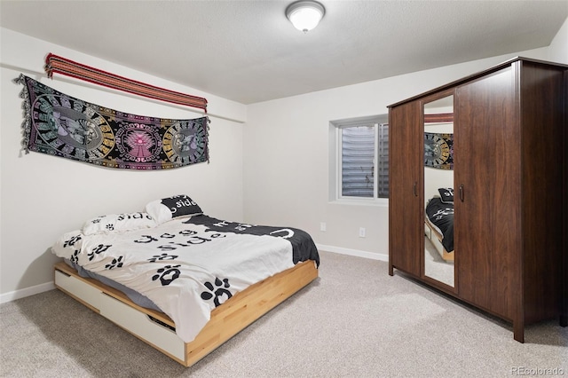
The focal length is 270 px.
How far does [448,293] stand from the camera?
227cm

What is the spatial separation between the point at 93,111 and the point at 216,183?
6.05ft

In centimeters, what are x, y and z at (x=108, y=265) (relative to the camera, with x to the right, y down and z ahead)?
(-128, 56, 196)

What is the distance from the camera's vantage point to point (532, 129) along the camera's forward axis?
1792 mm

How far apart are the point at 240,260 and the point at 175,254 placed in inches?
19.1

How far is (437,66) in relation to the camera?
2979 mm

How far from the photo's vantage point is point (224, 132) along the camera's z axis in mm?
4344

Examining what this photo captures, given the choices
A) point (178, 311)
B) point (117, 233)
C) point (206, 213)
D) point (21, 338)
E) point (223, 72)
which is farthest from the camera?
point (206, 213)

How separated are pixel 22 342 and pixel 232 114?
3.53m

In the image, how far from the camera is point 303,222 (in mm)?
4109

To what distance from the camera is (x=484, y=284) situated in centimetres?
198

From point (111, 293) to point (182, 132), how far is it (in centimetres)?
232

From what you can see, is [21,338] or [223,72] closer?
[21,338]

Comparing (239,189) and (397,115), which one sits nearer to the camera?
(397,115)

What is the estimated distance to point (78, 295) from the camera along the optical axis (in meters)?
2.29

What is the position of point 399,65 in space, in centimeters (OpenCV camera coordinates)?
(127, -136, 295)

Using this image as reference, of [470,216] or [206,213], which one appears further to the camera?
[206,213]

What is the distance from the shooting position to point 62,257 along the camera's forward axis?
8.32ft

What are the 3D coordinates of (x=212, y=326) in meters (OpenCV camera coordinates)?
(-0.43, 0.84, 1.63)

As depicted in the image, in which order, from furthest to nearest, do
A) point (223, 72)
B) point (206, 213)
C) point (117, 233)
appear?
point (206, 213), point (223, 72), point (117, 233)

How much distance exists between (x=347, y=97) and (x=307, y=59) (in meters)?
1.04

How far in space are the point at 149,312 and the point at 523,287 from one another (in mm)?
2388

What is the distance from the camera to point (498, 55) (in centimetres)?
271
